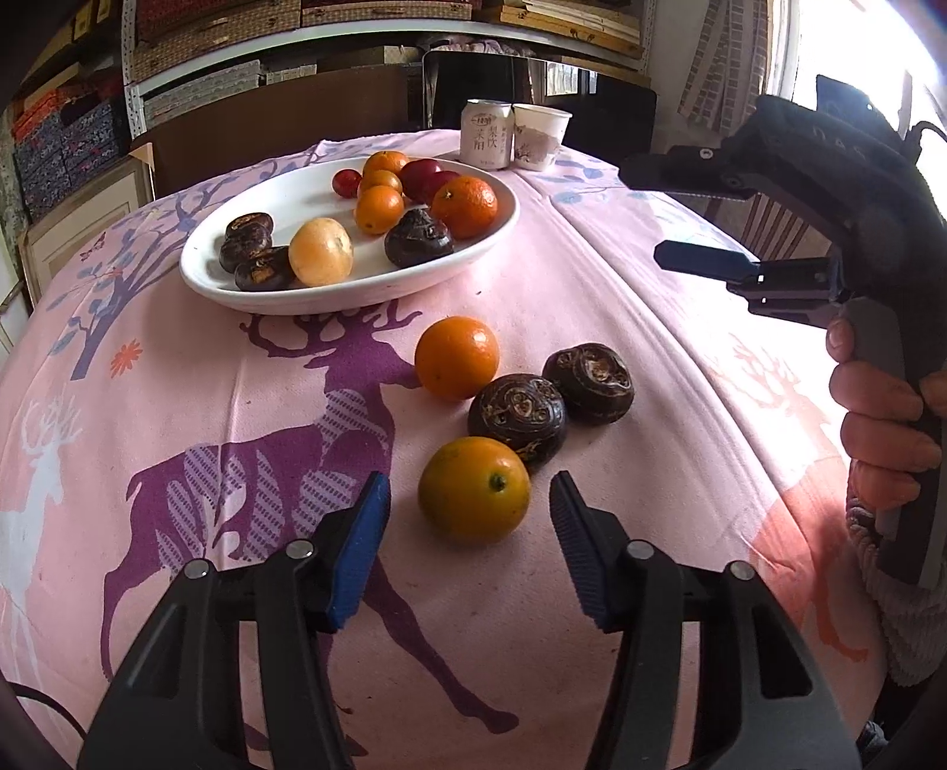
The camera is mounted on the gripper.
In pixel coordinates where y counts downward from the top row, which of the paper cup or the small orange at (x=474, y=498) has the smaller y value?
the paper cup
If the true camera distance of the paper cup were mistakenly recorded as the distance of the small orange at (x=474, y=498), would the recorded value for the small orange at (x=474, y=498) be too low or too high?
too high
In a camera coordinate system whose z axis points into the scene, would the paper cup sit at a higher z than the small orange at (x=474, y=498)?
yes
